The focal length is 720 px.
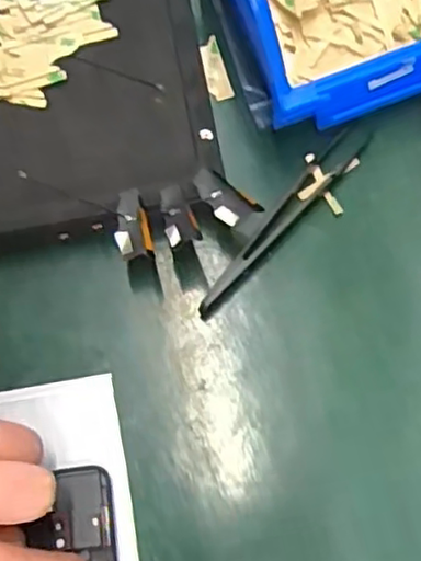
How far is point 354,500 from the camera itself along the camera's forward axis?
27.3cm

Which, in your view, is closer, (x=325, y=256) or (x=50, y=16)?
(x=325, y=256)

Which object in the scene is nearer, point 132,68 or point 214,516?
point 214,516

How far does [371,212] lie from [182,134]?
88mm

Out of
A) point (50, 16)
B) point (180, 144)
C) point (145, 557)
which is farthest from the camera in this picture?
point (50, 16)

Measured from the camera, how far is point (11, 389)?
29.2cm

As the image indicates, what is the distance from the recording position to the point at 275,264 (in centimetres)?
31.1

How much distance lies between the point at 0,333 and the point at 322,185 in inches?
6.01

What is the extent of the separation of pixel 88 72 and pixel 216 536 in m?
0.213

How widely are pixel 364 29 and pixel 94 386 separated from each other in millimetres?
196

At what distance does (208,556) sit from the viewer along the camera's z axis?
270 millimetres

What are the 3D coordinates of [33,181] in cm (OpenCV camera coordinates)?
(-7.5, -4.2, 30.7)

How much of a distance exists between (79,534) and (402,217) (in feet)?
0.610

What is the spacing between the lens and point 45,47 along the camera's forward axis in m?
0.342

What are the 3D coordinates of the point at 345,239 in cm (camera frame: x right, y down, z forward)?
(5.8, -1.7, 31.4)

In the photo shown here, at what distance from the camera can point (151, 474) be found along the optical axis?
28.3cm

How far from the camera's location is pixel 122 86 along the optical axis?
0.334 m

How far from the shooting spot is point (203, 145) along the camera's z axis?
1.007 ft

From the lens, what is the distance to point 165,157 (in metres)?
0.307

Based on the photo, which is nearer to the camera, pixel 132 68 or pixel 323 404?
pixel 323 404

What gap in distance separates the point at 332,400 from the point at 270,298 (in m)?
0.050

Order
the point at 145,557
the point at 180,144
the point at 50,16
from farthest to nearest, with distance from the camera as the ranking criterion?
the point at 50,16
the point at 180,144
the point at 145,557

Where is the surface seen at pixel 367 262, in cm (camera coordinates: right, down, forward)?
(6.7, -0.7, 30.9)
